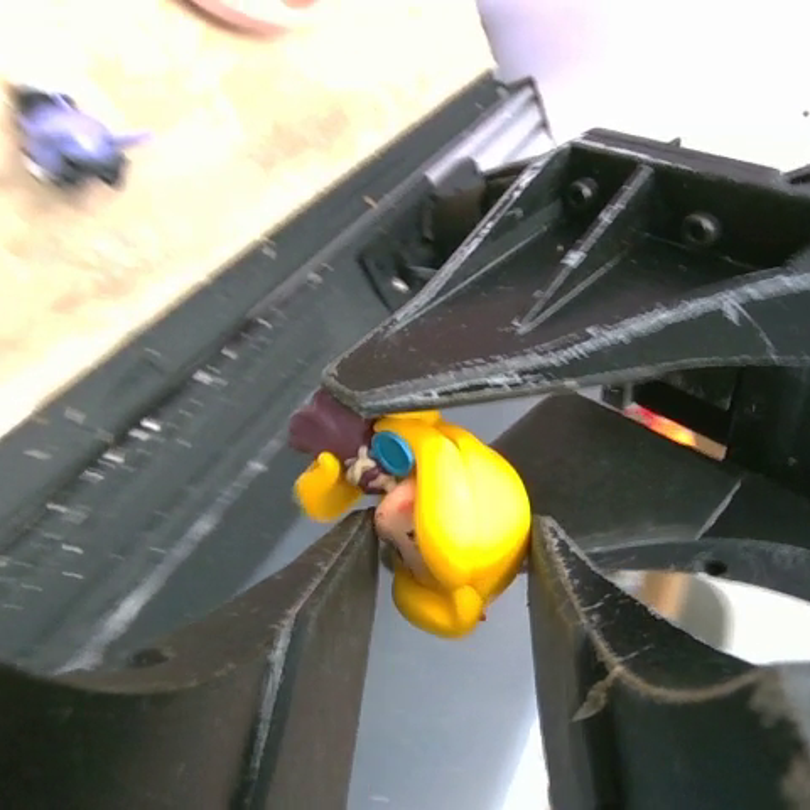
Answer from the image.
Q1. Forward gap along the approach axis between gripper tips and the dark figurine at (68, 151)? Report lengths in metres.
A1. 0.196 m or so.

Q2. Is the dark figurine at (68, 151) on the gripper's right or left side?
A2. Left for the dark figurine at (68, 151).

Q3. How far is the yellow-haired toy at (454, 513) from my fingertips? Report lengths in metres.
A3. Around 0.025 m to the yellow-haired toy at (454, 513).

